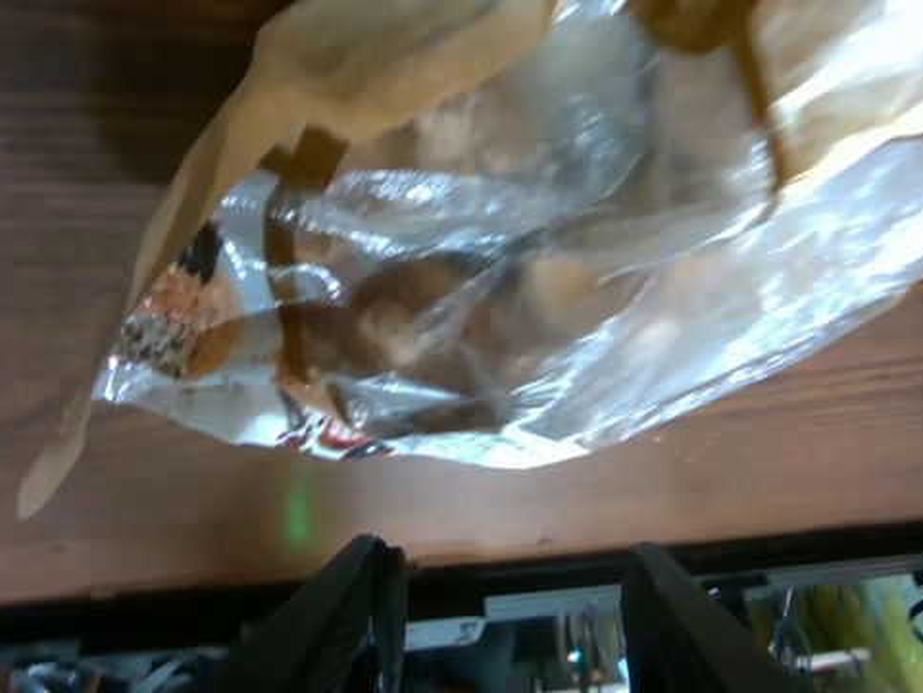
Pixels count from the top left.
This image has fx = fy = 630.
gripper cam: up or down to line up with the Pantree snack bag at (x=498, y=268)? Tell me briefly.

Up, as the camera sees it.

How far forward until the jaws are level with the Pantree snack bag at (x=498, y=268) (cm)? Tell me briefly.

Approx. 3.0 centimeters.

